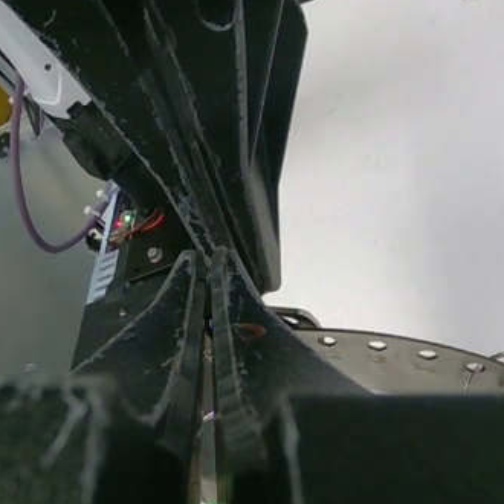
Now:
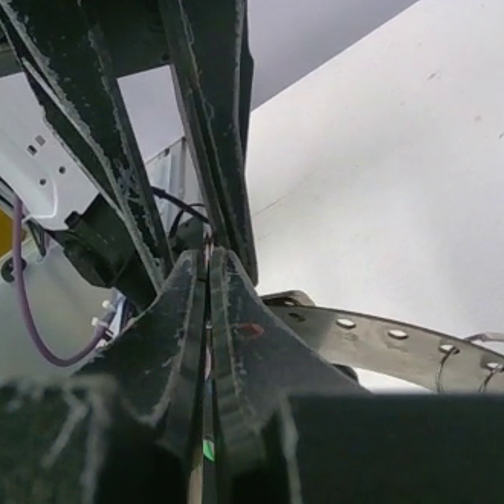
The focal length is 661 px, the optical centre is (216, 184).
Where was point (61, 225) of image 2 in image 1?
[63, 114]
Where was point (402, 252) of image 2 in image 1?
[412, 181]
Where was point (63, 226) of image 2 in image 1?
[64, 115]
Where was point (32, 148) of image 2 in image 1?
hidden
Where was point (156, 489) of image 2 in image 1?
on the gripper
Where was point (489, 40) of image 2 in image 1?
out of view
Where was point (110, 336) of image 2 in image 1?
[101, 227]
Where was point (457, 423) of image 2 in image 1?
on the gripper
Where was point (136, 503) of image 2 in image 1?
on the gripper
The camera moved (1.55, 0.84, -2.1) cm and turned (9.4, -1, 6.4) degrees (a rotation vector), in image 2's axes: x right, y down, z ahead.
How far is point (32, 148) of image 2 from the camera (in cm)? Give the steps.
In image 1: hidden, so can't triangulate
Depth ≈ 54.7 cm
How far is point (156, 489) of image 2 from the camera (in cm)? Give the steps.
In image 1: it moves with the camera, so can't triangulate
Depth ≈ 5.0 cm
